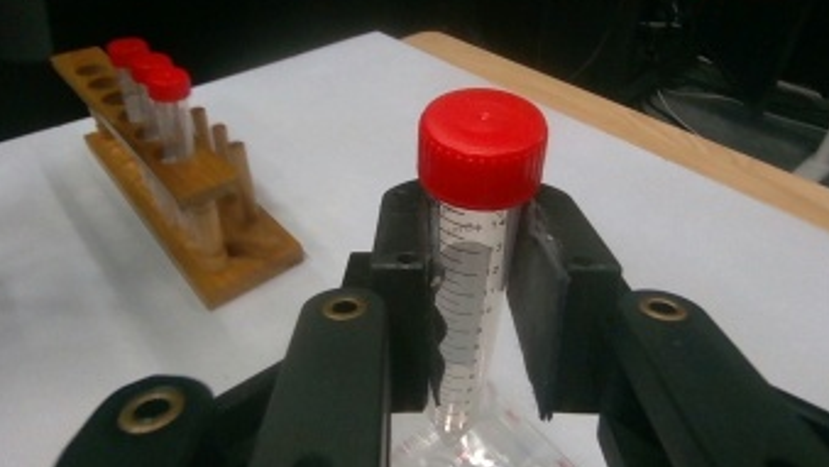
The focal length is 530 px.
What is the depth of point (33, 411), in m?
0.265
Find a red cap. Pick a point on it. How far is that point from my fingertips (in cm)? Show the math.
Where the fingertips would meet: pixel (461, 228), depth ≈ 11.2 cm
Red cap: pixel (482, 125), depth ≈ 7.2 cm
Forward = object depth - fingertip depth = 7.2 - 11.2 = -4.0 cm
Right of the fingertips ≈ 0.0 cm
Down from the fingertips ≈ -1.6 cm
Distance = √(forward² + right² + down²) = √((-4.0)² + 0.0² + (-1.6)²) = 4.3 cm
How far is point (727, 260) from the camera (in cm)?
35.5
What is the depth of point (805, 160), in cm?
157.9
